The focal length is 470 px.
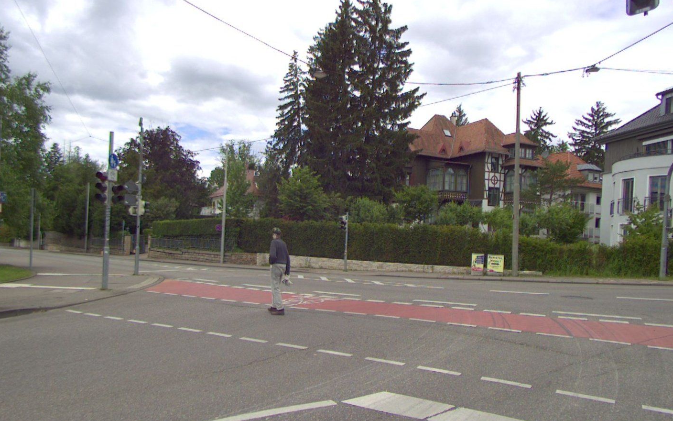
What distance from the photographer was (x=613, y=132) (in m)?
39.8

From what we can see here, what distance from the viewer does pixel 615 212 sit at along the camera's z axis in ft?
116

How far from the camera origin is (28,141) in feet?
65.1

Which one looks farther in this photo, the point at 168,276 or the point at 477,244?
the point at 477,244

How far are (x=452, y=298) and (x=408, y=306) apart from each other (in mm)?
2177

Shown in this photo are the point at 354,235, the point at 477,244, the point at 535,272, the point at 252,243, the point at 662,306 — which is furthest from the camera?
the point at 252,243

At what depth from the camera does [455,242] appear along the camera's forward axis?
27.2 m

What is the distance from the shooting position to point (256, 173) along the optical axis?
72.5 m

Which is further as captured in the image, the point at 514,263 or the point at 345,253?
the point at 345,253

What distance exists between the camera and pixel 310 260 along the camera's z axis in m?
30.6

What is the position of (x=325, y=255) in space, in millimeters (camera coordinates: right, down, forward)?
(-764, 2805, 30125)

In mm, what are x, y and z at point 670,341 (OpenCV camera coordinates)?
(4906, 1864, 7264)

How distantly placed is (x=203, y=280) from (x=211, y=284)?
1.37m

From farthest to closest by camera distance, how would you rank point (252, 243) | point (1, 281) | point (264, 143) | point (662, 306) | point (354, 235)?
1. point (264, 143)
2. point (252, 243)
3. point (354, 235)
4. point (1, 281)
5. point (662, 306)

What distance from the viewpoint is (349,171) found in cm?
4164

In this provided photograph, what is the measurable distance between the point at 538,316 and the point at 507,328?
157 centimetres

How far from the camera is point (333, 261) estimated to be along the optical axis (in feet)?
97.8

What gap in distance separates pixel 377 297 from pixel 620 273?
1816 cm

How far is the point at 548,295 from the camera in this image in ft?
42.0

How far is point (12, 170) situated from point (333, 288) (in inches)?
559

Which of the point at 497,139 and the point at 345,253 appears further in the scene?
the point at 497,139

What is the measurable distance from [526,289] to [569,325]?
20.4 ft

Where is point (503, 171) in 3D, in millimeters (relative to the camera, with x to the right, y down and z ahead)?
(18087, -4001, 53351)
